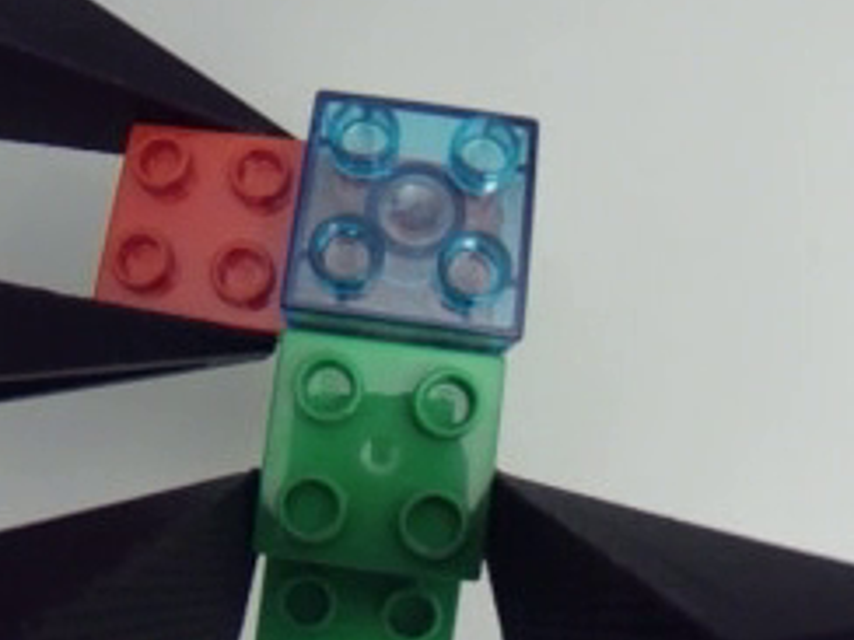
Question: How wide should I open the fingers to get around the green brick located at (x=369, y=515) in mm?
Answer: Approx. 29 millimeters

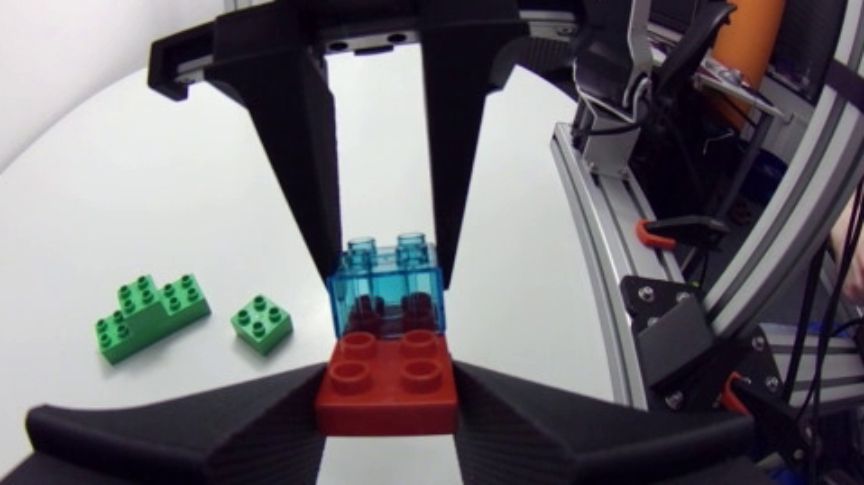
Question: How wide should I open the fingers to get around the small green brick located at (x=258, y=321) in mm?
Answer: Approx. 37 millimeters

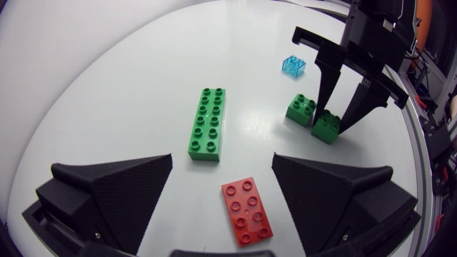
Question: How wide should I open the fingers to get around the long green brick located at (x=208, y=123) in mm?
Answer: Approx. 31 millimeters

